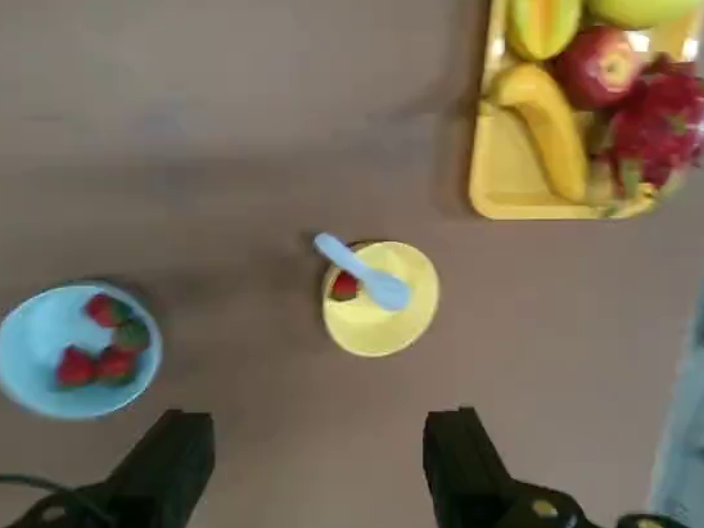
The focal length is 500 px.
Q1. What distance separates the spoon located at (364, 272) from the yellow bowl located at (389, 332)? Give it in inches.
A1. Roughly 3.2 in in a straight line.

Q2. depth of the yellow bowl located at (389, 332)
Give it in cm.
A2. Approximately 52.2 cm.

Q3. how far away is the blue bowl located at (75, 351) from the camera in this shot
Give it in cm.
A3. About 42.9 cm from the camera.

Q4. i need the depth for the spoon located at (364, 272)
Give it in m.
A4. Roughly 0.479 m from the viewpoint.

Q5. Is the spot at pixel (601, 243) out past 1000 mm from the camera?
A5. No

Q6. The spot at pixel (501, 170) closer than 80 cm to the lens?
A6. Yes

